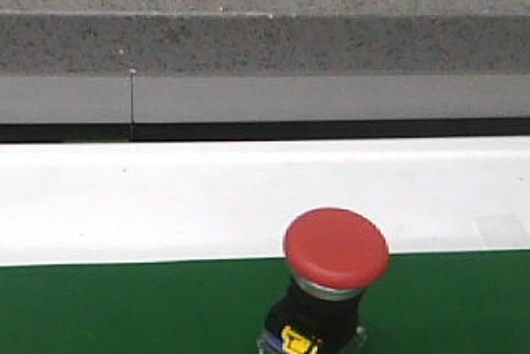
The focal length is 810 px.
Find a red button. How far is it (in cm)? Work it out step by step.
Pixel: (331, 245)
Opposite edges: (284, 248), (387, 248)
Size in pixels = 387 − 284 = 103 px
True size ≈ 3.6 cm
Distance = focal length × true size ÷ size in pixels = 810 × 3.6 ÷ 103 = 28.3 cm
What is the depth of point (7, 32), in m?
0.463
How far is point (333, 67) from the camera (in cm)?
50.1
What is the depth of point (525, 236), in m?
0.503
